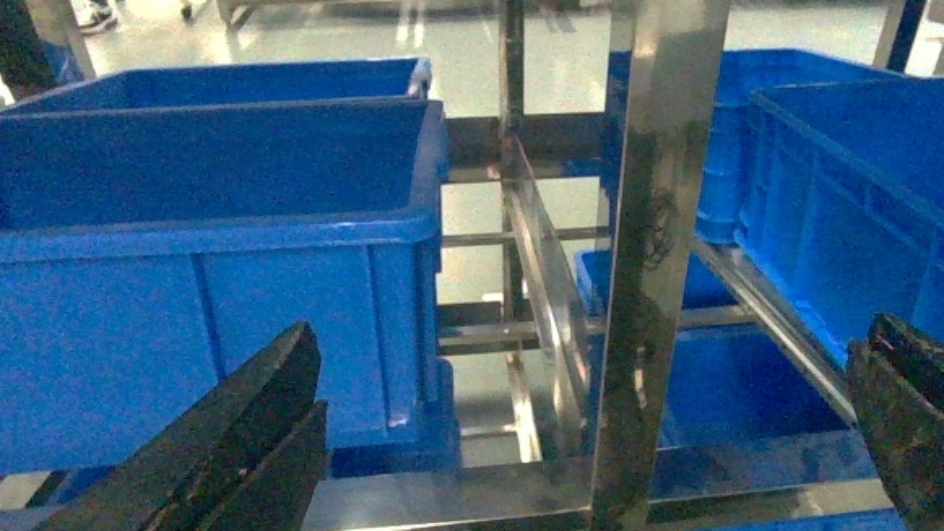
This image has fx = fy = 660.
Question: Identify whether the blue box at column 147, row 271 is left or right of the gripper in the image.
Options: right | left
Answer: left

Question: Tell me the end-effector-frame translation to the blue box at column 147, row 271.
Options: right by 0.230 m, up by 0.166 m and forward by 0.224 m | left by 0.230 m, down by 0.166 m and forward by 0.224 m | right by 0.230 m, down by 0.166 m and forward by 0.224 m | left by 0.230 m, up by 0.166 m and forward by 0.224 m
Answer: left by 0.230 m, down by 0.166 m and forward by 0.224 m

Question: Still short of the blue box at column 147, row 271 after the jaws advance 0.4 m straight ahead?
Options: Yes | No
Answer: No

